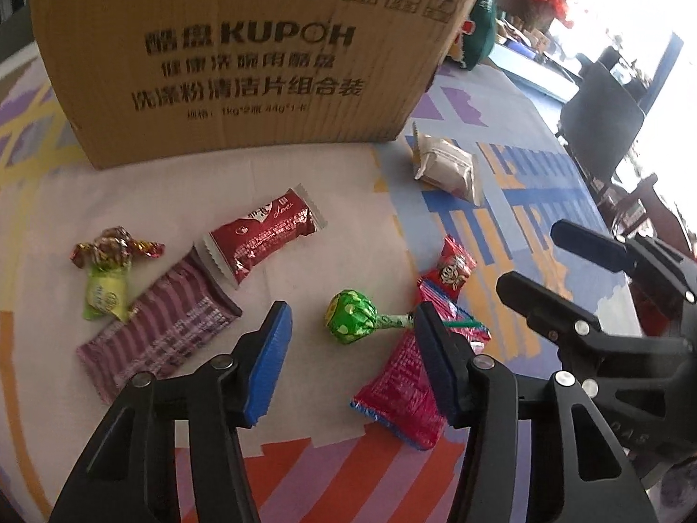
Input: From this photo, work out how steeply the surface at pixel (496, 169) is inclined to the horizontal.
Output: About 0°.
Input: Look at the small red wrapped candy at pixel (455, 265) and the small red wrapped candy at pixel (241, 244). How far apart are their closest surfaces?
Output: About 6.3 cm.
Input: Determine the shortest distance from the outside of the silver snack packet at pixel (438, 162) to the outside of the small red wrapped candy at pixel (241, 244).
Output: About 7.2 cm.
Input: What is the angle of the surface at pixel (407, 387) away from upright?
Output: About 85°.
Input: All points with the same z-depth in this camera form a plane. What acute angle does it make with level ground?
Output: About 26°.
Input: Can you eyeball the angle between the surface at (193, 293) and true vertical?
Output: About 84°.
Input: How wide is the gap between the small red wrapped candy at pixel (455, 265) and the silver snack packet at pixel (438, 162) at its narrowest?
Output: About 3.5 cm.
